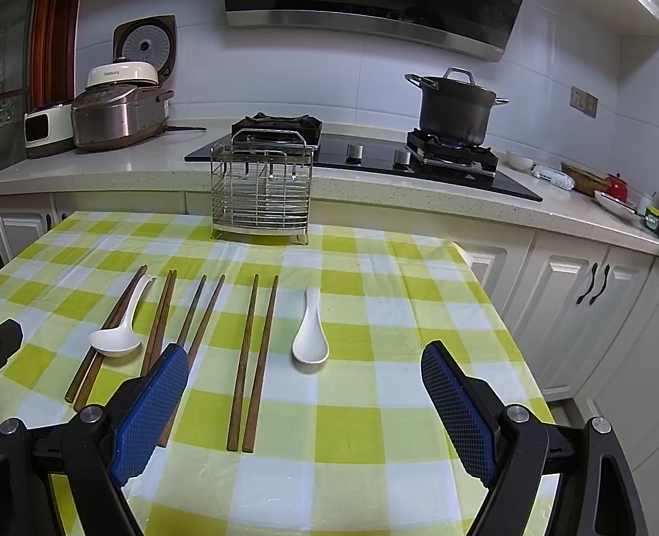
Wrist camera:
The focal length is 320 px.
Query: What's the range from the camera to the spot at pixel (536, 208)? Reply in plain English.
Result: The camera sees the spot at pixel (536, 208) at a depth of 58.0 cm.
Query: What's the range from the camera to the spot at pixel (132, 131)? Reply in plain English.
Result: The camera sees the spot at pixel (132, 131) at a depth of 73.2 cm.
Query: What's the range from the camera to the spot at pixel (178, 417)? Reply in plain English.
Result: The camera sees the spot at pixel (178, 417) at a depth of 23.6 cm.
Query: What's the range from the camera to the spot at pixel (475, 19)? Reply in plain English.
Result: The camera sees the spot at pixel (475, 19) at a depth of 71.7 cm.
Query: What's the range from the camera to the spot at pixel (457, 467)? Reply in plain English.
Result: The camera sees the spot at pixel (457, 467) at a depth of 22.1 cm.
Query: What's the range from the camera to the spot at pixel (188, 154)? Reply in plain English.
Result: The camera sees the spot at pixel (188, 154) at a depth of 65.1 cm.
